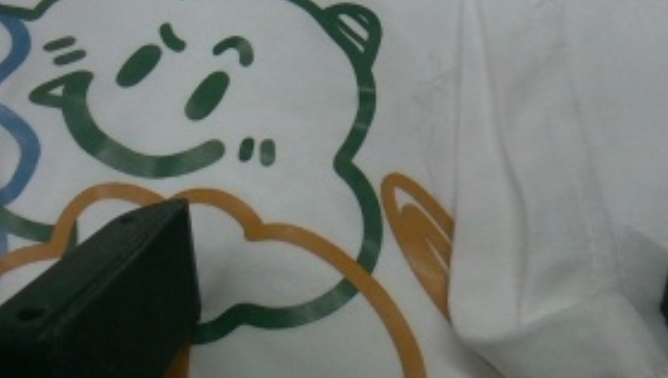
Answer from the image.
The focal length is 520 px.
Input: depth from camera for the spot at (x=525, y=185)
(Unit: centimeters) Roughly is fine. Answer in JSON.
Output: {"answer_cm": 11}
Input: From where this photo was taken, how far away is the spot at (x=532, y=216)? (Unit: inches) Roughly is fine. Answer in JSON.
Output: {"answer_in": 4}
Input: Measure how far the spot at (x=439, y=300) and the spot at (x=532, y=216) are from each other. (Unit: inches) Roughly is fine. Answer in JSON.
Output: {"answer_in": 1}
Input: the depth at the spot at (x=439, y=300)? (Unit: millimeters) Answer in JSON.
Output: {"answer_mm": 98}
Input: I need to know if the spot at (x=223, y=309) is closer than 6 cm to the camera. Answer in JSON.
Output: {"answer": false}
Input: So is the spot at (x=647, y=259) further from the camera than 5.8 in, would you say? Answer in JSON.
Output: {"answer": false}
